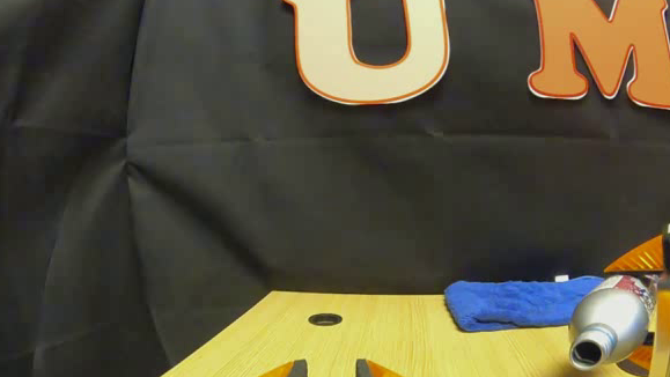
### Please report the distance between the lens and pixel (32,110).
around 40.8 cm

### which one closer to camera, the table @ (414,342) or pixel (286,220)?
the table @ (414,342)

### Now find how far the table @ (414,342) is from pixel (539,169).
around 40.5 cm

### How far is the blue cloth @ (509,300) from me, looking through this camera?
around 54.6 cm

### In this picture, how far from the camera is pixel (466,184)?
around 63.9 cm

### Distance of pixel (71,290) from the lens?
around 47.3 cm

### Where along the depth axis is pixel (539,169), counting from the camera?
around 59.6 cm

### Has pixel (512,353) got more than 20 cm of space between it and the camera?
yes

